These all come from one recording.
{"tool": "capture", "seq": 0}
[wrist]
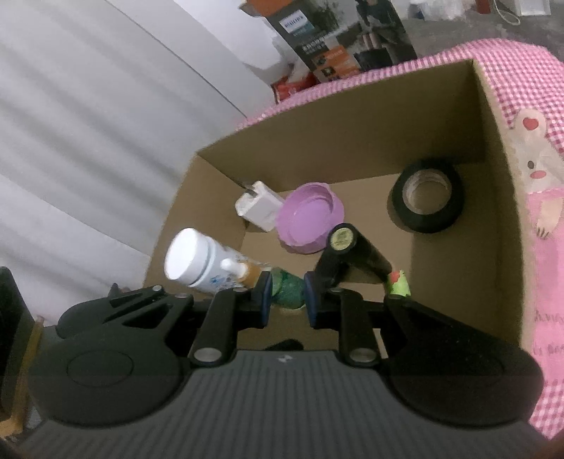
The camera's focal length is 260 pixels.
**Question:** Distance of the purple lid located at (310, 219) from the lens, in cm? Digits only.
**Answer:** 27.7

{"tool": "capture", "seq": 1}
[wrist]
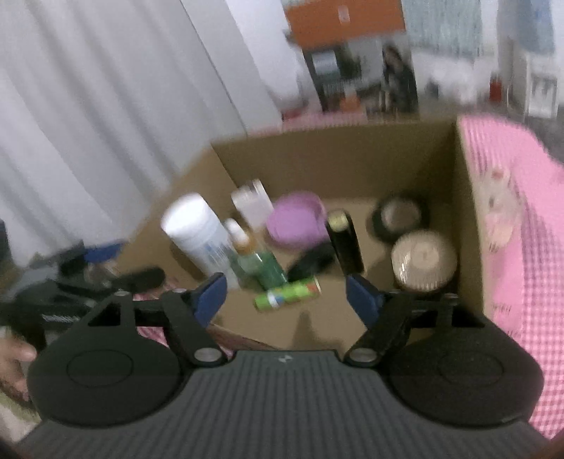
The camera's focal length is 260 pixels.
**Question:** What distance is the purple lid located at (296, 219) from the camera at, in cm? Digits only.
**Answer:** 32.8

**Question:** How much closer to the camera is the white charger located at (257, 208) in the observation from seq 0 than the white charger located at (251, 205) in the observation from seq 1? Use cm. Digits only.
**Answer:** 5.5

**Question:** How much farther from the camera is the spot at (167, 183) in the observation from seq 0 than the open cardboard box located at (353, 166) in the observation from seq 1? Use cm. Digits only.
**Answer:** 89.5

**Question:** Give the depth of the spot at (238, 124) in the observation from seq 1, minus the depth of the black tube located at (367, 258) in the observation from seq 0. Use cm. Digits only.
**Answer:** 141.6

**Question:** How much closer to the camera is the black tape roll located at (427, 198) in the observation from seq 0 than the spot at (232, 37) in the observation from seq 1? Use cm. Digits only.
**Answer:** 93.8

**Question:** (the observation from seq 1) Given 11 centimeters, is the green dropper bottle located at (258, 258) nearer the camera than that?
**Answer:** No.

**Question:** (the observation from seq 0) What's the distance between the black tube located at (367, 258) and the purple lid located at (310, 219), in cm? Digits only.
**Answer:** 11.4

